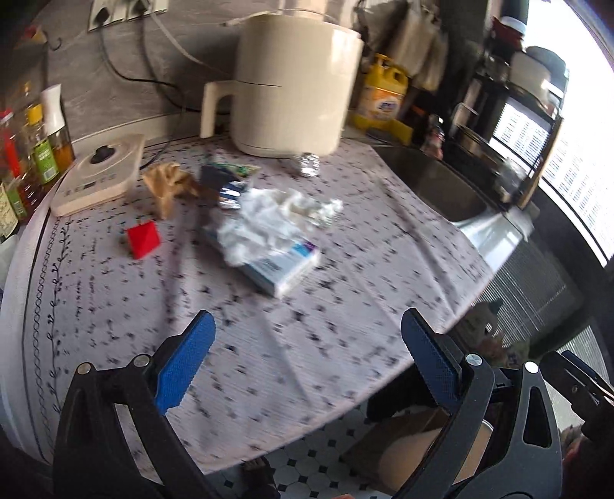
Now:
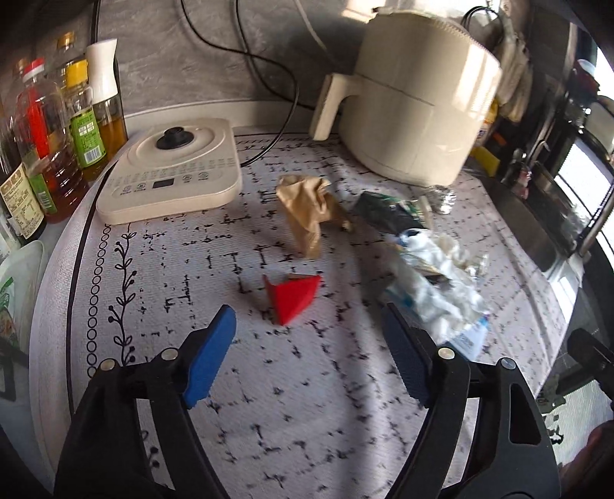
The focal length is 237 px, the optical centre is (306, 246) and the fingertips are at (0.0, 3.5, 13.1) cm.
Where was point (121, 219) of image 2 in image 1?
[63, 212]
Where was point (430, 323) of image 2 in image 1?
[228, 248]
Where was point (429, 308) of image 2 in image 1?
[230, 236]
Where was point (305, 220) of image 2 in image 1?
[159, 192]
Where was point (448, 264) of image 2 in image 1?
[273, 208]
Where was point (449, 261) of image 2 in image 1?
[278, 206]
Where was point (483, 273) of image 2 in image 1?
[334, 218]
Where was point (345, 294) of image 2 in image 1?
[181, 238]
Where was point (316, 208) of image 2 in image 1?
[166, 182]
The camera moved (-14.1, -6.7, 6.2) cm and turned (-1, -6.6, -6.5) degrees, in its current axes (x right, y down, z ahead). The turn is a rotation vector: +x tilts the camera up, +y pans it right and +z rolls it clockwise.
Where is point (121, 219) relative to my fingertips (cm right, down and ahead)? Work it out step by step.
In image 1: (63, 212)
Lens distortion: too large to triangulate
Depth by eye ≈ 18.2 cm
Right of the camera ≈ -18.6 cm
Down from the camera ≈ -2.6 cm
From the fingertips = (right, down, depth) - fingertips = (-18.6, -2.6, 18.2) - (0.0, 3.5, 13.1) = (-18.6, -6.1, 5.1) cm
Between the fingers? no
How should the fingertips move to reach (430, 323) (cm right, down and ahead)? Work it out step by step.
In image 1: (228, 248)
Lens distortion: too large to triangulate
Depth by eye ≈ 15.8 cm
Right of the camera ≈ 9.6 cm
Down from the camera ≈ 6.0 cm
From the fingertips = (right, down, depth) - fingertips = (9.6, 6.0, 15.8) - (0.0, 3.5, 13.1) = (9.6, 2.5, 2.7) cm
Between the fingers? no
